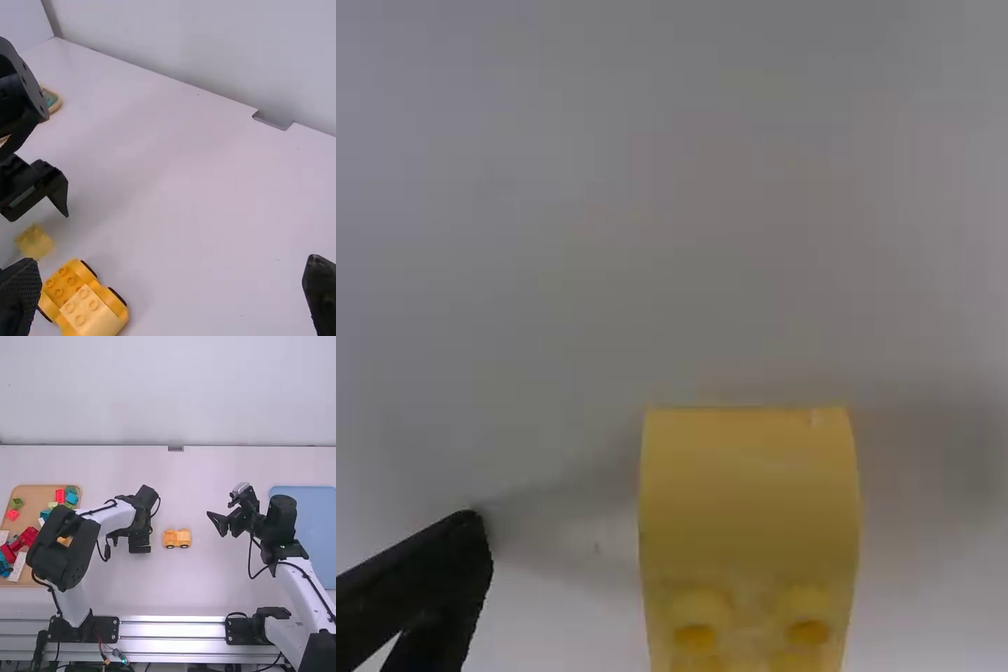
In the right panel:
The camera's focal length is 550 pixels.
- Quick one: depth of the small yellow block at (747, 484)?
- roughly 3.1 inches
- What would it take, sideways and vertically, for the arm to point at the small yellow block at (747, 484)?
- 0.0 inches to the left / 0.7 inches up
